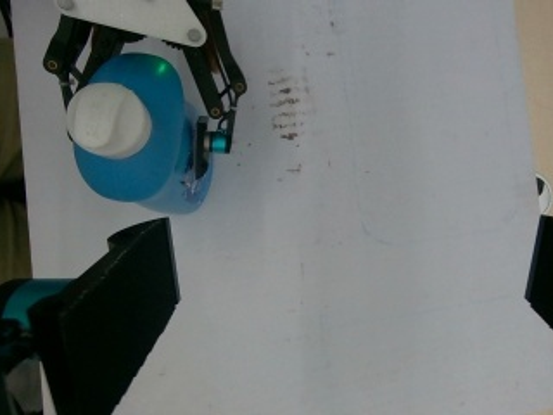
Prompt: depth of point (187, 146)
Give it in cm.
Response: The camera is 23.8 cm from point (187, 146).

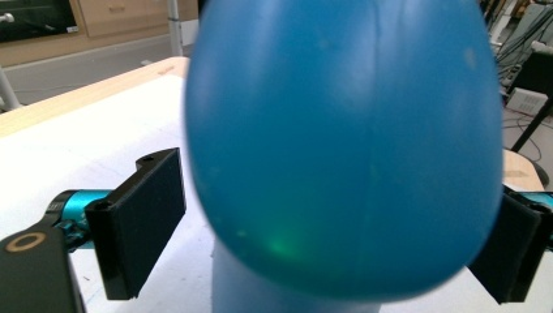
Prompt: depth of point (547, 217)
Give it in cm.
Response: The camera is 6.3 cm from point (547, 217).

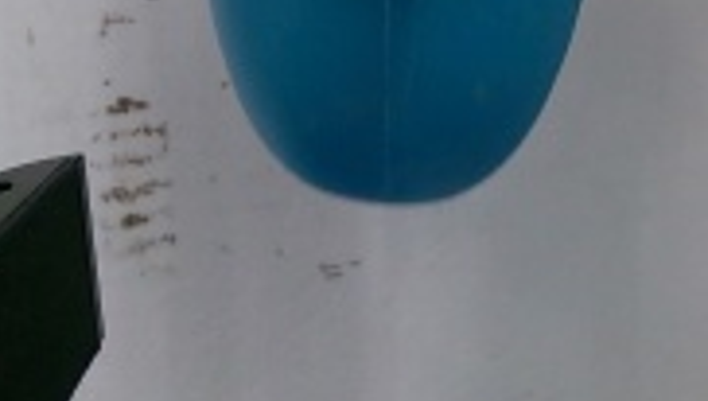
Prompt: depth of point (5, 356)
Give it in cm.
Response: The camera is 8.5 cm from point (5, 356).

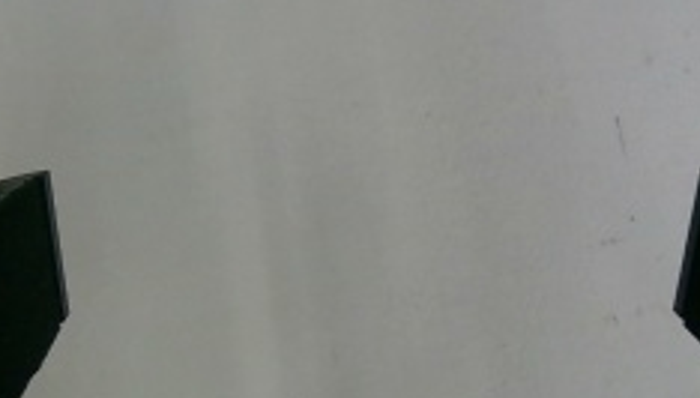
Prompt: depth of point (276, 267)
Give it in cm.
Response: The camera is 23.2 cm from point (276, 267).

